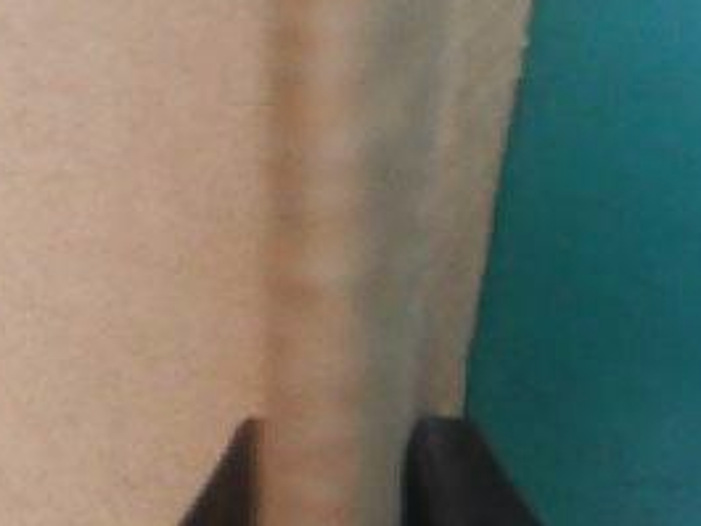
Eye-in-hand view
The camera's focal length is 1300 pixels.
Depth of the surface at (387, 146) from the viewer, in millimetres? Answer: ~150 mm
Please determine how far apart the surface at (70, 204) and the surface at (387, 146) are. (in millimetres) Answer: ~45 mm
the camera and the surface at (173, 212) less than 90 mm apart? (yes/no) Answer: no
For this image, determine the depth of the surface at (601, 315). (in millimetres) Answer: ~153 mm
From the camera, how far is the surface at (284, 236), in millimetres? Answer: ~159 mm
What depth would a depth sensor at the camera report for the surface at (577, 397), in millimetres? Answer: ~157 mm
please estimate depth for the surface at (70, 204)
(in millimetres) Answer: ~169 mm
